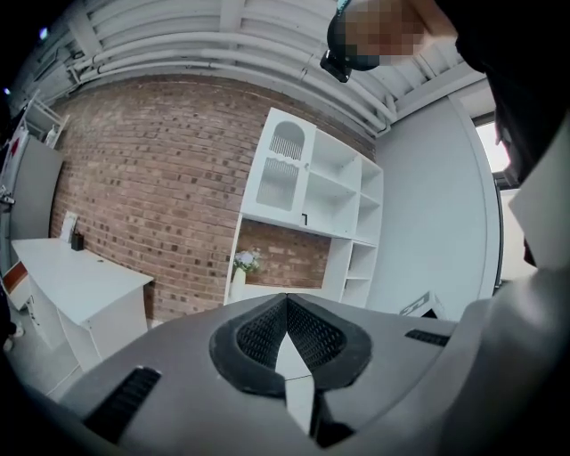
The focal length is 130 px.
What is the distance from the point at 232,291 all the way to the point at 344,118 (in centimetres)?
198.1

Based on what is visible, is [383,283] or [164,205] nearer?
[164,205]

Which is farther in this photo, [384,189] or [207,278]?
[384,189]

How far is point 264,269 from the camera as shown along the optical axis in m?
0.931

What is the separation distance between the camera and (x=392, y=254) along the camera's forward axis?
1052 mm

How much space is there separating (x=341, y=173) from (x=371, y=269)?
80.3 centimetres

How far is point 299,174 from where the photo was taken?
67.9cm

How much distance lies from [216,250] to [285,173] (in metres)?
0.651

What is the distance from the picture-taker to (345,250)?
859 mm

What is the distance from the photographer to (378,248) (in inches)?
47.11

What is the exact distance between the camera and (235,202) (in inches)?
34.33

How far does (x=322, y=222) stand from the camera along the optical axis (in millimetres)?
1014

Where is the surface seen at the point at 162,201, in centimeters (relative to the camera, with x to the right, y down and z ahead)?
(-82.0, -16.6, 70.2)

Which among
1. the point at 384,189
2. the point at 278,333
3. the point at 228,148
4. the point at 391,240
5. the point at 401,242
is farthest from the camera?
the point at 384,189

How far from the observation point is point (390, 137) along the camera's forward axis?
1.180 m

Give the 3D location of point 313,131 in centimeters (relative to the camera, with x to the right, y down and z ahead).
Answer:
(17.2, -58.4, 71.3)

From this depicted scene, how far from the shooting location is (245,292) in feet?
2.612

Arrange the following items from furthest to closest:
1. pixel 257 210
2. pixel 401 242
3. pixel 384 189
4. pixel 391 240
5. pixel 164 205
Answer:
pixel 384 189, pixel 391 240, pixel 401 242, pixel 164 205, pixel 257 210

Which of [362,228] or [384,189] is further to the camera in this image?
[384,189]

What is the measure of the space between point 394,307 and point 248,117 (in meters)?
2.049

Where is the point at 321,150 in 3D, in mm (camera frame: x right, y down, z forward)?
(266, -573, 921)

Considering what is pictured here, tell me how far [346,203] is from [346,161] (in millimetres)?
361

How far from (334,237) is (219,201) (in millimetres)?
836
